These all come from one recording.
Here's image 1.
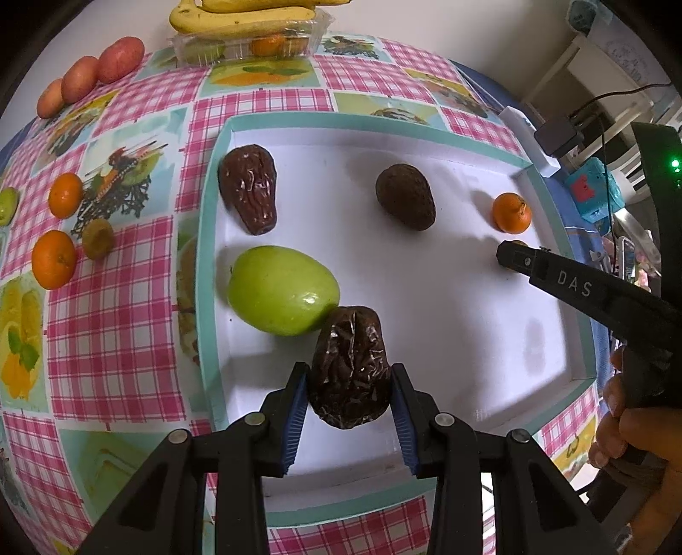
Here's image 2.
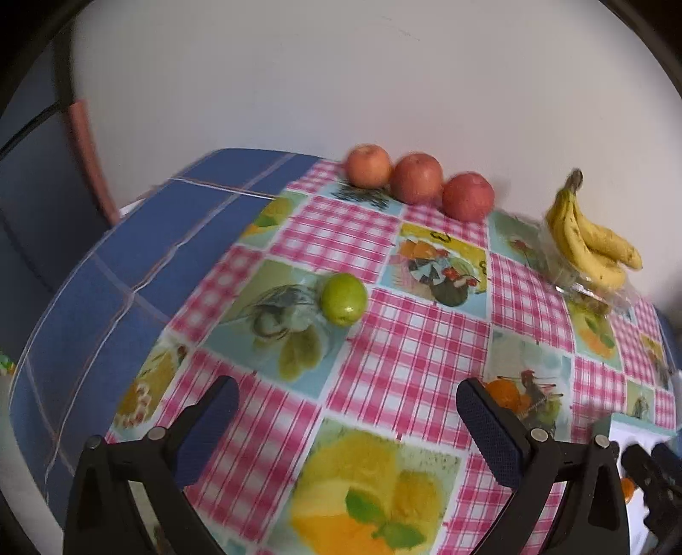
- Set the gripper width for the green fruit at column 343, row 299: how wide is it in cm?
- Approximately 4.1 cm.
